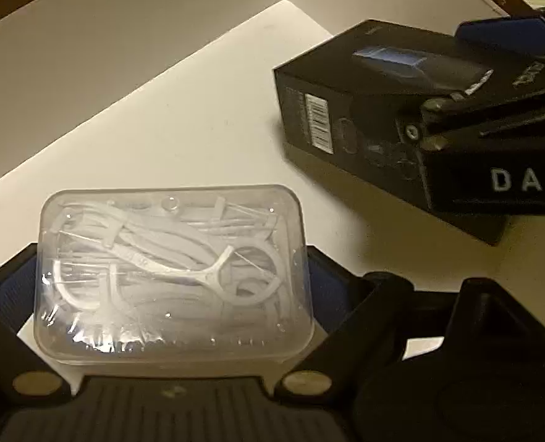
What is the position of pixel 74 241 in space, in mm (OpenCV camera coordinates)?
(-59, 7, 129)

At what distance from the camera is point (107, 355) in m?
0.122

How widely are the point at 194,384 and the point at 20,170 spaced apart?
21.8 centimetres

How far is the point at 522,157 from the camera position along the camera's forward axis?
0.326 ft

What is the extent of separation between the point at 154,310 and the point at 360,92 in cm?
10.8

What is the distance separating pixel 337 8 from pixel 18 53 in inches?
8.37

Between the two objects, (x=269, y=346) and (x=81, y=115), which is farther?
(x=81, y=115)

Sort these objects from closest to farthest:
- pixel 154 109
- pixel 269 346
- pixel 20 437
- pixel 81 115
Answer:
1. pixel 20 437
2. pixel 269 346
3. pixel 81 115
4. pixel 154 109

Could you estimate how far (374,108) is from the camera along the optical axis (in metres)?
0.163

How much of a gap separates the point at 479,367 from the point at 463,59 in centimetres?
14.7

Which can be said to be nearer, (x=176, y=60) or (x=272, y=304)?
(x=272, y=304)

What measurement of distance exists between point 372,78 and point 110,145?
0.154m

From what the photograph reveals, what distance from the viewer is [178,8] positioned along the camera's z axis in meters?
0.232

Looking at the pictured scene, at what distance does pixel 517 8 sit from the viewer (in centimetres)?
19.9

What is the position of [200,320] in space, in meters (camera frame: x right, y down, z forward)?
(-0.020, 0.029, 0.130)

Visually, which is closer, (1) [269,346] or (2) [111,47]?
(1) [269,346]

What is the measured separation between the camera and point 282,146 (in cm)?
27.1

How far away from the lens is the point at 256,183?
25.9 cm

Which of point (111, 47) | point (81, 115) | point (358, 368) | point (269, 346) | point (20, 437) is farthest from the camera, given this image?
point (81, 115)

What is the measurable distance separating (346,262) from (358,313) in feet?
0.537

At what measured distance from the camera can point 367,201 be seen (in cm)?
26.8

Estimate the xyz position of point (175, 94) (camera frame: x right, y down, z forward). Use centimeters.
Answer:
(-5.9, -7.8, 26.9)

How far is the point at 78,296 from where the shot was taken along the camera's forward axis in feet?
0.410
